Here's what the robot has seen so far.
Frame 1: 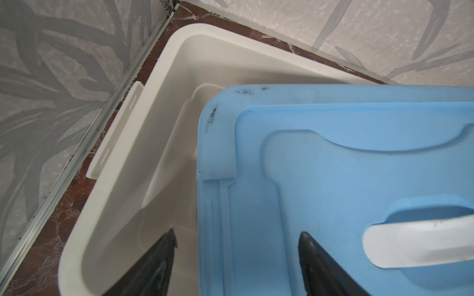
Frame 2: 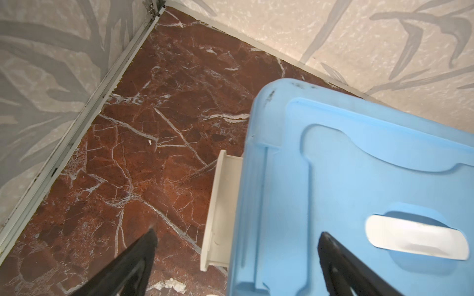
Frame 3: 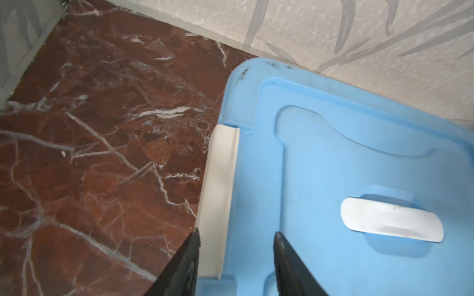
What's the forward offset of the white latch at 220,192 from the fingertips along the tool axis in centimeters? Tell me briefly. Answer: Looks like 3.0 centimeters.
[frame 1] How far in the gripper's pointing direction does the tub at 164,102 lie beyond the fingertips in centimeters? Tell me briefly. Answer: 10.0 centimeters more.
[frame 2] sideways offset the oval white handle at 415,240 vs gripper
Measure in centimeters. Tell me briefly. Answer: I'd say 16.0 centimeters to the right.
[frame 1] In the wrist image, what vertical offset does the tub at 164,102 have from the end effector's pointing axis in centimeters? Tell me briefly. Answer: Jog 5.2 centimeters up.
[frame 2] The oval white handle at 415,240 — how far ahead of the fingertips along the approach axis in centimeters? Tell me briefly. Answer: About 3.3 centimeters, forward only.
